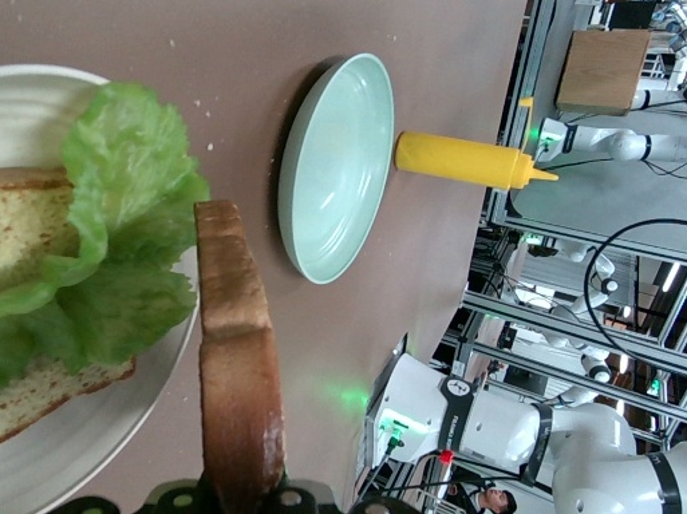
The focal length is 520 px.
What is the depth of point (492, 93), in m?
1.080
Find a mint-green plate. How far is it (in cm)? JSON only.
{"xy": [338, 153], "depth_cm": 47.3}
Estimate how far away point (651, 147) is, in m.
2.296
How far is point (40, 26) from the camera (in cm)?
20.5
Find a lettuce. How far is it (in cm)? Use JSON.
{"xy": [103, 304], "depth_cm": 22.5}
